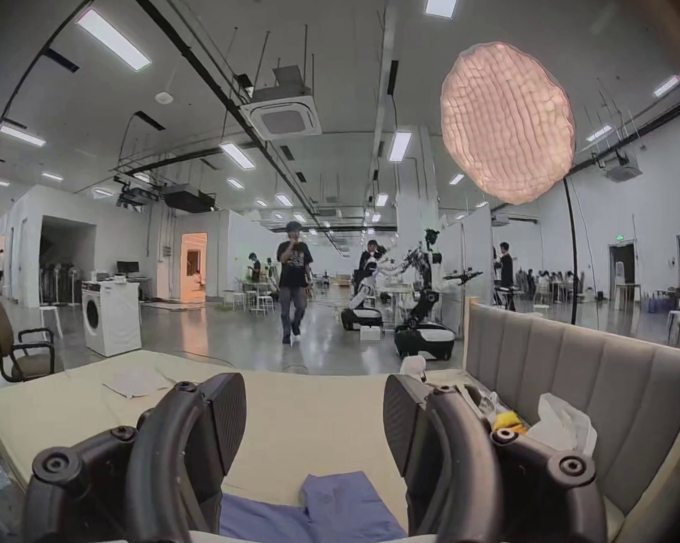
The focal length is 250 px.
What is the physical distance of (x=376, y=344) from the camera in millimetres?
3417

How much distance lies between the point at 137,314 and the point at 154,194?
19.970ft

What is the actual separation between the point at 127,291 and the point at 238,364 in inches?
63.05

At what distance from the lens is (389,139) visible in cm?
653.3

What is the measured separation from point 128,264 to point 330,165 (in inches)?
301.07

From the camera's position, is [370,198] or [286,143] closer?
[286,143]

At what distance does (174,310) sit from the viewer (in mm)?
5247

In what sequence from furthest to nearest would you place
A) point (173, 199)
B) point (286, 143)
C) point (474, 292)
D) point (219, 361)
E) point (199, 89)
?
point (286, 143)
point (173, 199)
point (199, 89)
point (474, 292)
point (219, 361)

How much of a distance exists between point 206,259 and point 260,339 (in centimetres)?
482.4

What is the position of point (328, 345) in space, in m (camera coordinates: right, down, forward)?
(-0.148, 1.042, 3.359)

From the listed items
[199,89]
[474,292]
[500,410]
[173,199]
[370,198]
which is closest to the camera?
[500,410]

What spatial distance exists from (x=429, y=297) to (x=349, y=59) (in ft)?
15.489

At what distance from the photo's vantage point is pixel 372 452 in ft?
1.913

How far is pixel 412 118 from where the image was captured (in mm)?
5708

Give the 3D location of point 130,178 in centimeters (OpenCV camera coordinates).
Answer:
(-627.8, -286.3, 528.3)

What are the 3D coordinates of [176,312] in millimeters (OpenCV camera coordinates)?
(-4025, 1043, 5150)

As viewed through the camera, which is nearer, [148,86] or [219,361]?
[219,361]

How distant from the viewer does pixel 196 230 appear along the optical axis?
7074mm

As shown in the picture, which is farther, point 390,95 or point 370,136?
point 370,136

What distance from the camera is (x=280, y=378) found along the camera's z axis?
3.663ft

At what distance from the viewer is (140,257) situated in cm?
628.6

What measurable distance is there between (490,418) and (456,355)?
246.7 centimetres

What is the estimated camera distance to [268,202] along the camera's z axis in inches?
313.78
